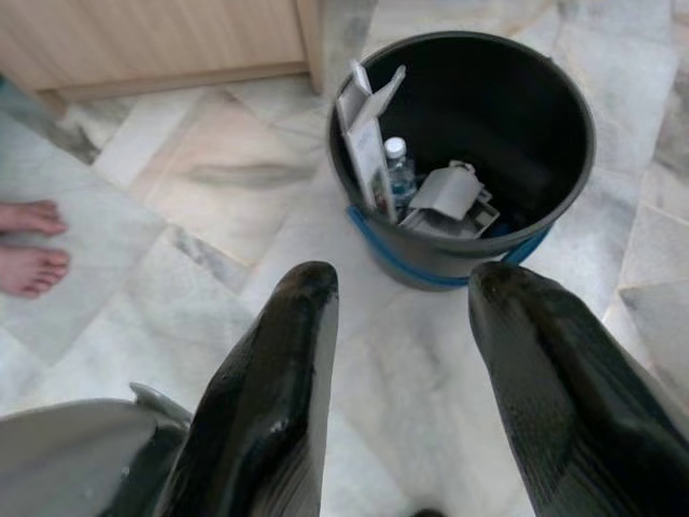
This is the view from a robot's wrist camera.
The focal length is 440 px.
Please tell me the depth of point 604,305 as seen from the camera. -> ~0.704 m
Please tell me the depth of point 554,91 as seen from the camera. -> ~0.514 m
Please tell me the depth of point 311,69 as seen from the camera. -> ~0.836 m
